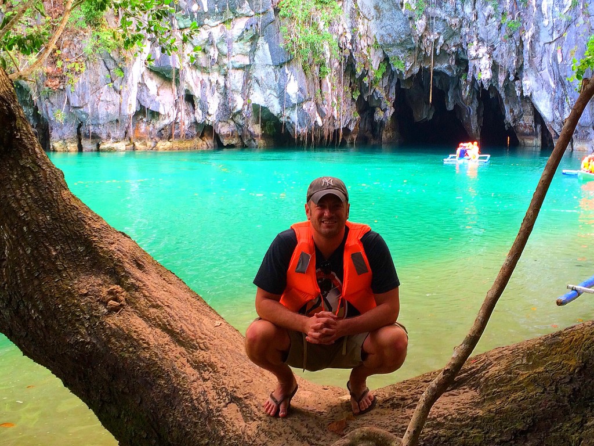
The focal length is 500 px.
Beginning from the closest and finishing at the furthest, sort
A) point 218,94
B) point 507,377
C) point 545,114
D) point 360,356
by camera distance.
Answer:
point 507,377, point 360,356, point 545,114, point 218,94

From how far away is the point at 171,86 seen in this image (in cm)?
2648

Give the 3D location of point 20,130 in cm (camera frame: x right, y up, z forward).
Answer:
(-94, 31, 171)

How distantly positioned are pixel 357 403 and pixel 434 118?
117 ft

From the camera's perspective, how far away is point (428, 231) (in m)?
8.51

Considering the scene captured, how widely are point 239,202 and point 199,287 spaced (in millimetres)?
5920

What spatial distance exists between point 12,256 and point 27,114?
1091 inches

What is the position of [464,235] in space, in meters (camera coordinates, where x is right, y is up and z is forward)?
(2.71, -0.20, 8.16)

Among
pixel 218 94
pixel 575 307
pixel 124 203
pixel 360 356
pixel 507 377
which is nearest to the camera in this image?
pixel 507 377

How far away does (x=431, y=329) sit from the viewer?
4.45 metres

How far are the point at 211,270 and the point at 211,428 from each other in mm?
4627

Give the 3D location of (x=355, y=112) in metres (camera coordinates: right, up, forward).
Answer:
(3.39, 6.36, 28.98)

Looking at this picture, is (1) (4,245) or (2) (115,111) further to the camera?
(2) (115,111)

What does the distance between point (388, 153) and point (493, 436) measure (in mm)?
24295

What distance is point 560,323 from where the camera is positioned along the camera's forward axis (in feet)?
14.7

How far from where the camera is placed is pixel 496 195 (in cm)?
1236

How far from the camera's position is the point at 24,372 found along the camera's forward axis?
379 centimetres

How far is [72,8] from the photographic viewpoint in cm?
361

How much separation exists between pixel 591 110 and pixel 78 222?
78.6ft

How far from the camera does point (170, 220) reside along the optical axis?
9.51m

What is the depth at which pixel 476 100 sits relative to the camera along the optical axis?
91.5ft

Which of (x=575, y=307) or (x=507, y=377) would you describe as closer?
(x=507, y=377)

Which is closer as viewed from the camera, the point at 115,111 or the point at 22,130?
the point at 22,130
